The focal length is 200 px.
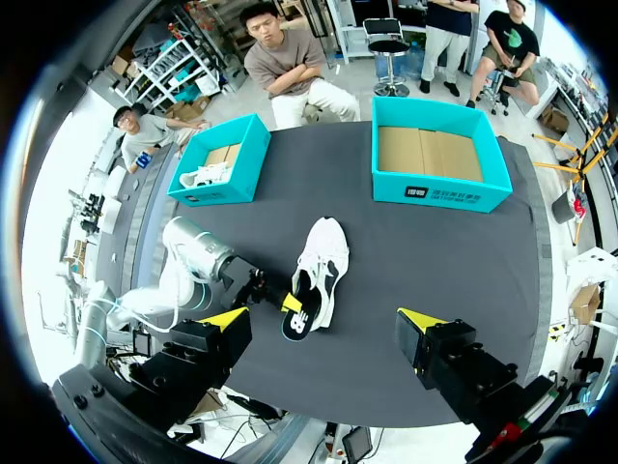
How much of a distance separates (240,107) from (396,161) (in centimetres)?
259.6

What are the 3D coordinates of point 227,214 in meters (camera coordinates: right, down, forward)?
(-0.350, -0.086, 0.673)

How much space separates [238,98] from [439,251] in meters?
3.207

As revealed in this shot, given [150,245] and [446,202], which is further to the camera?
[150,245]

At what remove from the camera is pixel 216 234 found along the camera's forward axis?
664 mm

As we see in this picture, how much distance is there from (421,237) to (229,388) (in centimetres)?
78.2

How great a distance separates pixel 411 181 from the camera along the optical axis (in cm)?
41.7

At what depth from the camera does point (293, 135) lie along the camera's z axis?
2.282 feet

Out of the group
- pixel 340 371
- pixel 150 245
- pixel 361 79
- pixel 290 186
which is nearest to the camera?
pixel 340 371

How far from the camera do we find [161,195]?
1.023 metres

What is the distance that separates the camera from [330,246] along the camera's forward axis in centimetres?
48.8

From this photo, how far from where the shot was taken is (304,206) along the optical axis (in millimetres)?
599

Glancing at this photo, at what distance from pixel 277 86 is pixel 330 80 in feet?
4.618

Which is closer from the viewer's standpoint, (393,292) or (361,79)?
(393,292)

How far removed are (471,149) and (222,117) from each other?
115.41 inches

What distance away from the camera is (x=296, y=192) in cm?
61.9

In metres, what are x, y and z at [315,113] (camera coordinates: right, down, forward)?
(-0.073, -1.005, 1.424)

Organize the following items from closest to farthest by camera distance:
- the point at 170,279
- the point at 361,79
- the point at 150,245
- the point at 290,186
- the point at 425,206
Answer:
the point at 170,279 < the point at 425,206 < the point at 290,186 < the point at 150,245 < the point at 361,79

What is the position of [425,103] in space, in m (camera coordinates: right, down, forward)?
(0.307, -0.406, 0.461)

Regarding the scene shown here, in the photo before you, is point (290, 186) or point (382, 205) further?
point (290, 186)

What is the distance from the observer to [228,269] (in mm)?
393

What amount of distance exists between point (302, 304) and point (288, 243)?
0.208 metres

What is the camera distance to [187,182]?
2.142 feet
